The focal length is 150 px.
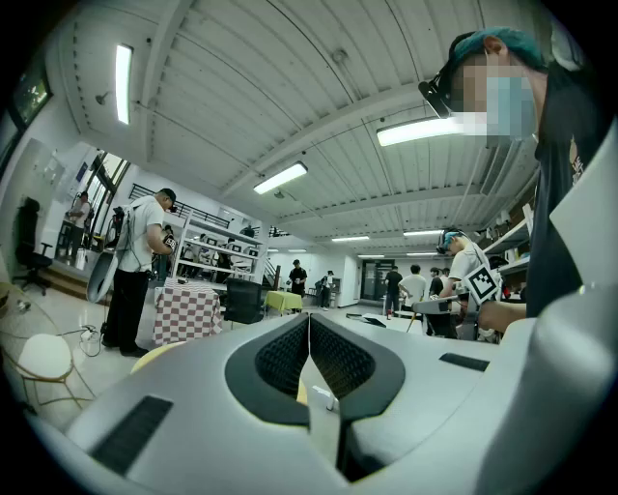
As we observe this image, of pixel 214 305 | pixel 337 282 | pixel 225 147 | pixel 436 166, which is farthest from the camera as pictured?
pixel 337 282

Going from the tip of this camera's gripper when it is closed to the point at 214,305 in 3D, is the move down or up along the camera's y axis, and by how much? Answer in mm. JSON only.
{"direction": "down", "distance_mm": 665}

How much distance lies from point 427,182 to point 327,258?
424.1 cm

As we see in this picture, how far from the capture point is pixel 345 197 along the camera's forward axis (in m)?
3.224

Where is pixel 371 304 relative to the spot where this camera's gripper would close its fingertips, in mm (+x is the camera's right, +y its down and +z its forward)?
(2767, 2653, 6039)

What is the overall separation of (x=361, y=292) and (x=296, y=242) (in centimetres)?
362.9

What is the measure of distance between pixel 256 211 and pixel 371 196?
10.707ft

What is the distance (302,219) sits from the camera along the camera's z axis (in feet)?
14.060

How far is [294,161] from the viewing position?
7.638 feet

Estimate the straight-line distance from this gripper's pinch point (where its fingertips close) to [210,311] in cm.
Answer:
190.3

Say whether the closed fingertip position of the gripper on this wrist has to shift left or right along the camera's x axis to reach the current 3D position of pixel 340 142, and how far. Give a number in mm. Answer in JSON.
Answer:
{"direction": "right", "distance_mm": 419}

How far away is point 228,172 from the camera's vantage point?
2703mm

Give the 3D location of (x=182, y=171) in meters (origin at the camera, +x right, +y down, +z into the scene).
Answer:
(-3.062, -1.752, 2.583)

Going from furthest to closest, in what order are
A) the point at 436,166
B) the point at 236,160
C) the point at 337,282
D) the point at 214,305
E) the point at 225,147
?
the point at 337,282
the point at 236,160
the point at 225,147
the point at 436,166
the point at 214,305

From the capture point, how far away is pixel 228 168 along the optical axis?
2.584 metres

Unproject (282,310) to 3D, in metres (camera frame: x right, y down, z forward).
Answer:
(-0.670, 1.558, 3.251)

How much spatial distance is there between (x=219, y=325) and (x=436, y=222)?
528.1 centimetres

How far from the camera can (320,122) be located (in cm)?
148.3

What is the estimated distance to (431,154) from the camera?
5.226ft

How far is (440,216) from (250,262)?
17.711ft

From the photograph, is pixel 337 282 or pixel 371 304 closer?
pixel 337 282

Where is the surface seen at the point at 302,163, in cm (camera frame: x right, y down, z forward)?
(-11.3, -115.0, 190.6)

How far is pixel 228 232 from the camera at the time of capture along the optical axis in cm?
309.4

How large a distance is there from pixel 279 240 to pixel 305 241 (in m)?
1.428

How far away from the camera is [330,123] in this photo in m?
1.374

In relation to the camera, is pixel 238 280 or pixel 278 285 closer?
pixel 238 280

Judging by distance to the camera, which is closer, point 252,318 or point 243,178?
point 252,318
